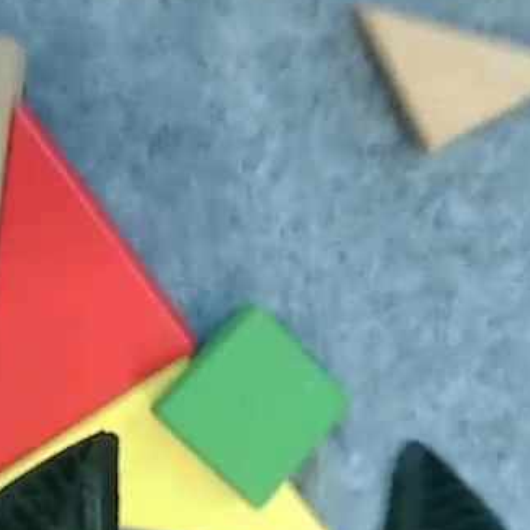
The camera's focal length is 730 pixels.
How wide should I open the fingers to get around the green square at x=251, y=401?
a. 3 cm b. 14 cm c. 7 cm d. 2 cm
a
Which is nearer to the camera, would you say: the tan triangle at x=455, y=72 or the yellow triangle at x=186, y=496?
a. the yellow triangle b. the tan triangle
b
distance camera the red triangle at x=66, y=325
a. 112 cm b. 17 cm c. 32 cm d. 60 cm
b
